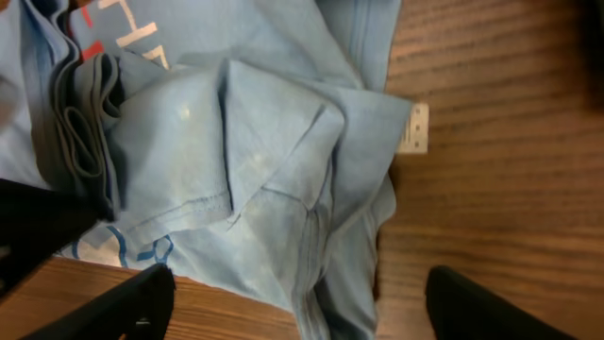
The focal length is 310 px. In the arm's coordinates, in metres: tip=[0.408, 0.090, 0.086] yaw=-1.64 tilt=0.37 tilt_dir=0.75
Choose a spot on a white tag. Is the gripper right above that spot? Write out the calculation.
White tag: pixel (413, 142)
Where the gripper would land: (334, 214)
Error right in the picture: about 0.038 m
Error up in the picture: about 0.036 m
Picture right, in the arm's axes = (cos(yaw), sin(yaw)) = (cos(-1.64), sin(-1.64)) = (-0.069, -0.998)
Picture up, in the arm's axes = (-sin(yaw), cos(yaw)) = (0.998, -0.069)
Move = error right * picture right + error up * picture up = 0.038 * (-0.069, -0.998) + 0.036 * (0.998, -0.069) = (0.033, -0.040) m
Target = tip + move = (0.408, 0.090) + (0.033, -0.040) = (0.441, 0.050) m
Length of the move = sqrt(0.033^2 + (-0.040)^2) = 0.052 m
Lined up (within 0.02 m)? 0.052 >= 0.02, so no
